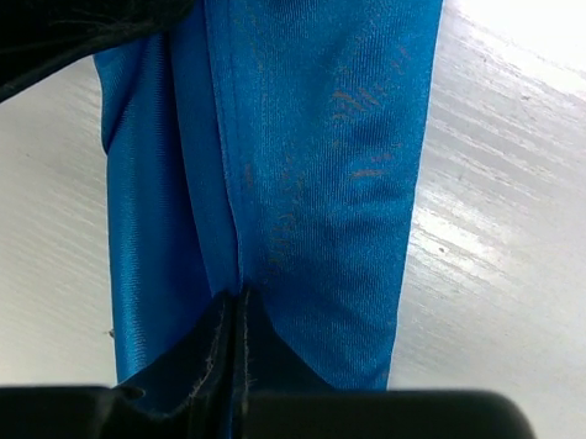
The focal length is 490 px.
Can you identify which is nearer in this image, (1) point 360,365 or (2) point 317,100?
(2) point 317,100

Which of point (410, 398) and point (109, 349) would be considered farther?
point (109, 349)

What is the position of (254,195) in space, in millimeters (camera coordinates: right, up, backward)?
(-11, 7, -139)

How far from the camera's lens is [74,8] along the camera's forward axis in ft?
0.282

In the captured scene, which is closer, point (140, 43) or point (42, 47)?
point (42, 47)

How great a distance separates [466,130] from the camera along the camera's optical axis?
0.450 ft

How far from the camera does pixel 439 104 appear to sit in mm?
135

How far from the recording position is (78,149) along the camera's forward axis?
147 mm

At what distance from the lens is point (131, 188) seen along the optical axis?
0.142m

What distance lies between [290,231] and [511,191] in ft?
0.208

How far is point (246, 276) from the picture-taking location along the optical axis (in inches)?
5.75

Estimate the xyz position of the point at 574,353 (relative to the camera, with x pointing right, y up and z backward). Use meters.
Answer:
(0.090, -0.043, -0.161)

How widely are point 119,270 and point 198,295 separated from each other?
0.027m

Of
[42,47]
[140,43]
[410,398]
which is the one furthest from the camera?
[140,43]

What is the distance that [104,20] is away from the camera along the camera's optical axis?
9.3cm

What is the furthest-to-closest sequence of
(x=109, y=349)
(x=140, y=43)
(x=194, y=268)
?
(x=109, y=349)
(x=194, y=268)
(x=140, y=43)

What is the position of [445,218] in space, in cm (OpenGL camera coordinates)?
(4.5, 0.0, -14.7)

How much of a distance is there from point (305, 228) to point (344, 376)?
52mm

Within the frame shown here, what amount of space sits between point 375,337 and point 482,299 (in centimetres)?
3.6

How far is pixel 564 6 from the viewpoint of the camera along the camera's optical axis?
0.124 m

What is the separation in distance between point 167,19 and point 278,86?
35 millimetres

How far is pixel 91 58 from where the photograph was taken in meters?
0.137

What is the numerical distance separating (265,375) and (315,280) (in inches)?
2.63
